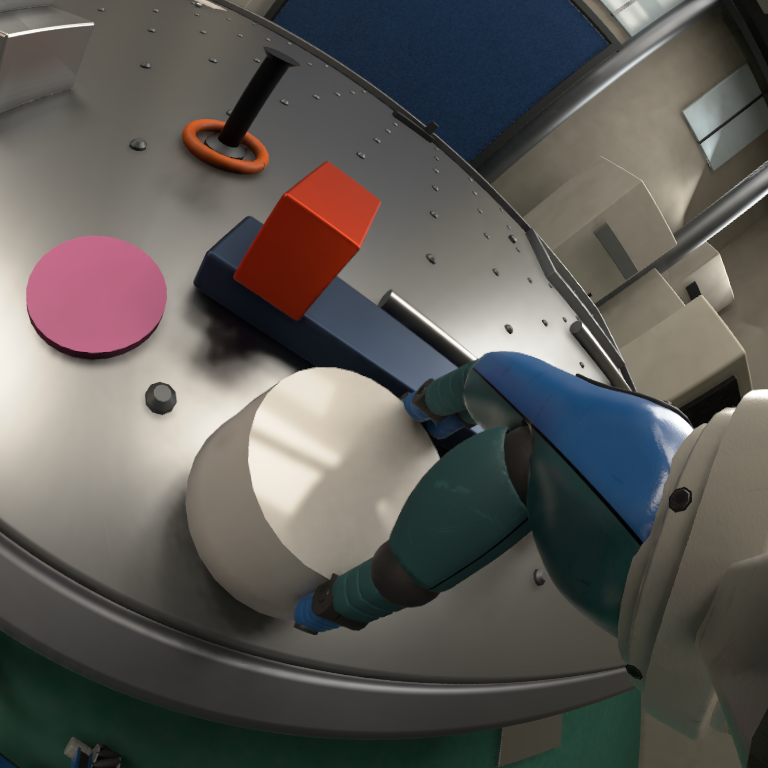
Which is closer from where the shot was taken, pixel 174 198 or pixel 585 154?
pixel 174 198

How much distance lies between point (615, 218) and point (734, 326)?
7.844 ft

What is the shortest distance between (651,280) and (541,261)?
235.5 cm

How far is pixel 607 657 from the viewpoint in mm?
384

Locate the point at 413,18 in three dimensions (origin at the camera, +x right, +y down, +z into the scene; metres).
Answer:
(0.245, -3.039, 2.022)

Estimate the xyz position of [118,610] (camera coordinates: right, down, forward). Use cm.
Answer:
(-11.4, 9.7, 11.0)

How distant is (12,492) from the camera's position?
0.12 m

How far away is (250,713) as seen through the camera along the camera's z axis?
0.12 metres

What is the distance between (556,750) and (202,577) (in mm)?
2374

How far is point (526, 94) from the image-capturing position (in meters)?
2.38

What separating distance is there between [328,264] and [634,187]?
3250mm

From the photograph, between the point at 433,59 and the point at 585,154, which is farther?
the point at 585,154

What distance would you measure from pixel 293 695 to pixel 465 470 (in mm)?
155

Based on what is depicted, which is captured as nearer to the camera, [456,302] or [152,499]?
[152,499]

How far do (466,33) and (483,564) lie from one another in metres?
3.62

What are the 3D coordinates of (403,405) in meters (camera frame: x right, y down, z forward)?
(0.010, 0.011, 0.190)

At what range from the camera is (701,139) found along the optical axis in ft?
8.33

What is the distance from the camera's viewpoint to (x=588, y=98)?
2.50 metres

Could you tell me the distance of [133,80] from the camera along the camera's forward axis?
337mm

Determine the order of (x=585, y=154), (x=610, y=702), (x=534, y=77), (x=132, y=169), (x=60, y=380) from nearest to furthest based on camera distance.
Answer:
(x=60, y=380)
(x=132, y=169)
(x=610, y=702)
(x=534, y=77)
(x=585, y=154)

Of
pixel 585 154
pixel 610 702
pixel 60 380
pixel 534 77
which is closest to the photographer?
pixel 60 380

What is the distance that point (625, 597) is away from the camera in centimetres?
4.4

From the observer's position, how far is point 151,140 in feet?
1.02
